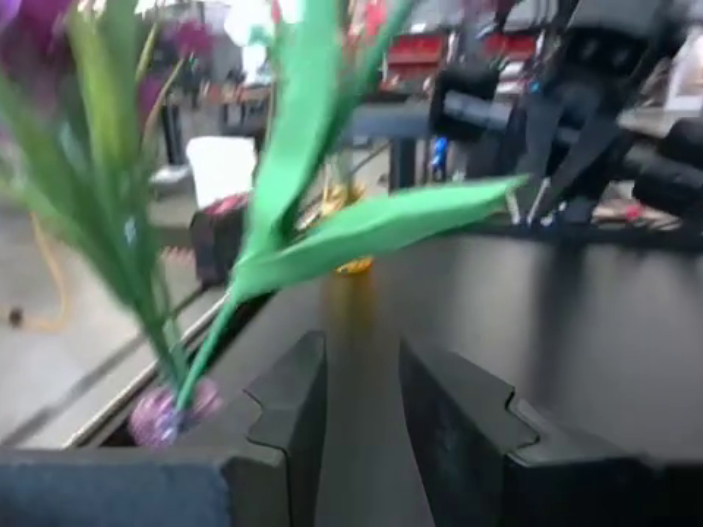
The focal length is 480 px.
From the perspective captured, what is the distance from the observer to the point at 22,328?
2.08 m

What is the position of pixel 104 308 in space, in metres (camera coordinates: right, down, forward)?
(-1.223, 0.221, 2.263)

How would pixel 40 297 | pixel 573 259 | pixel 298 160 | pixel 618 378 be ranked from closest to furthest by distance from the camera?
1. pixel 298 160
2. pixel 618 378
3. pixel 573 259
4. pixel 40 297

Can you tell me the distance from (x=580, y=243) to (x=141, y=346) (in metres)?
1.79

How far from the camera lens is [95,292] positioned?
95.03 inches

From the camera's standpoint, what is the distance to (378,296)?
530 mm

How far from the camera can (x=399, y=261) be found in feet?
2.04

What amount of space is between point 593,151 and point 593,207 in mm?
444

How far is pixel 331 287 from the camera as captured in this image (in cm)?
55.0

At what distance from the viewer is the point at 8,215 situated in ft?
11.63

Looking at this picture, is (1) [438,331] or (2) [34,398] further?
(2) [34,398]

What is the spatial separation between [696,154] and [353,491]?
0.29 metres

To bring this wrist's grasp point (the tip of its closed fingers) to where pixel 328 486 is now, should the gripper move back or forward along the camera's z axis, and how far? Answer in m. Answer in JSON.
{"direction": "forward", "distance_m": 0.173}

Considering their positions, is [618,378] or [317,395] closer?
[317,395]

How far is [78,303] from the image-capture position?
2.29 meters

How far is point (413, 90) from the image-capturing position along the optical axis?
4.035ft

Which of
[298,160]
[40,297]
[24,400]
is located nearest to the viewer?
[298,160]

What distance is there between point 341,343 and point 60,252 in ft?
10.25

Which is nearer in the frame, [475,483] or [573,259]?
[475,483]

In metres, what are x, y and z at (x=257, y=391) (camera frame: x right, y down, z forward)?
(-0.015, 0.020, 0.073)

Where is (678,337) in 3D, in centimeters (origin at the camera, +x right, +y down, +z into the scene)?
(30.1, 6.8, 45.2)

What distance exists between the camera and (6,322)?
211.8 cm

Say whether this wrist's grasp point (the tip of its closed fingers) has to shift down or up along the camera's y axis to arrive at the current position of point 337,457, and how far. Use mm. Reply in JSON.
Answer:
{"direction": "down", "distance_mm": 106}

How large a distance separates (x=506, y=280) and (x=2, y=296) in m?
2.71

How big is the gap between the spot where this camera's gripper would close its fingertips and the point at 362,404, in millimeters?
259

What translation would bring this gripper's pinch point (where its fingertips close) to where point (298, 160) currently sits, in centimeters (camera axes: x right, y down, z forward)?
(-1.7, -4.7, 1.1)

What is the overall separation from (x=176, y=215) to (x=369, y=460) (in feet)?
11.38
